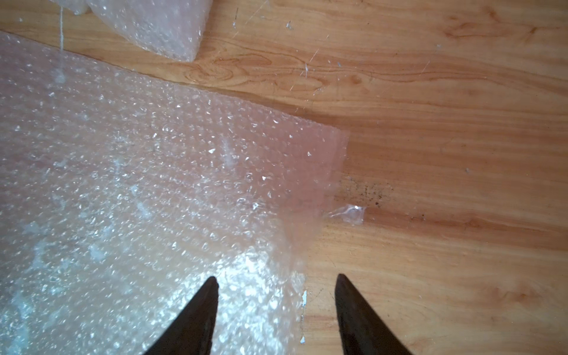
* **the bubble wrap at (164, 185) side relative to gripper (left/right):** Left.
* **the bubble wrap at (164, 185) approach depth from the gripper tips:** 0.092 m.
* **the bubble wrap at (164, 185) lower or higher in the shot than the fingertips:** Higher.
